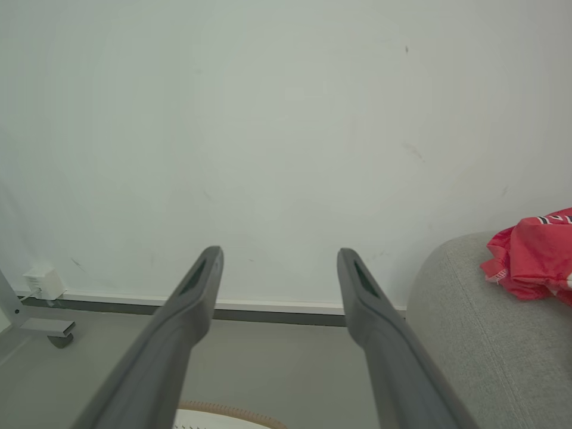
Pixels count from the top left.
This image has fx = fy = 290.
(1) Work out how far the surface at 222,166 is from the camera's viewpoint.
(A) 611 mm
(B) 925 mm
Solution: A
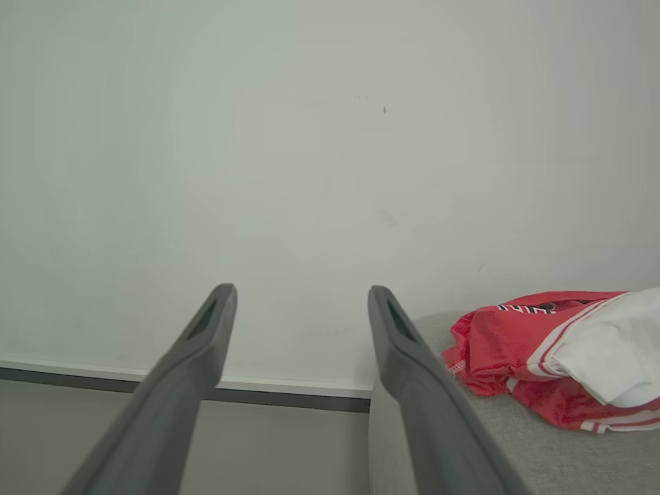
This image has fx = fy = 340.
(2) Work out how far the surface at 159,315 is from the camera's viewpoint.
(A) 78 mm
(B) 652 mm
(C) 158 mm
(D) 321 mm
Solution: B
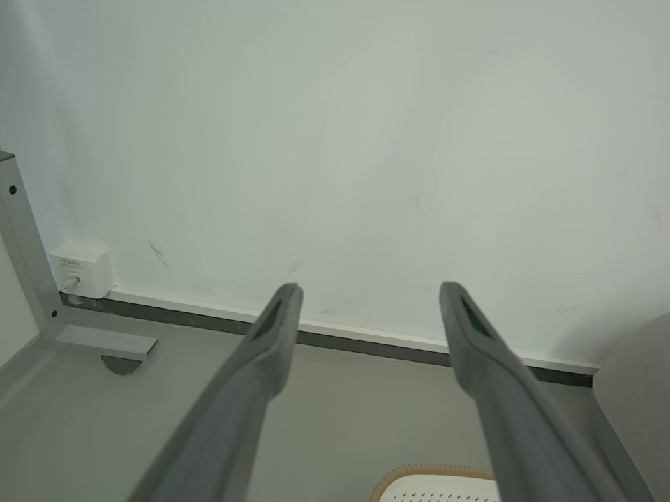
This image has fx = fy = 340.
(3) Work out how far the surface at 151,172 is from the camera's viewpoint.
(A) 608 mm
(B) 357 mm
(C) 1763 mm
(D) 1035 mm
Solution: A
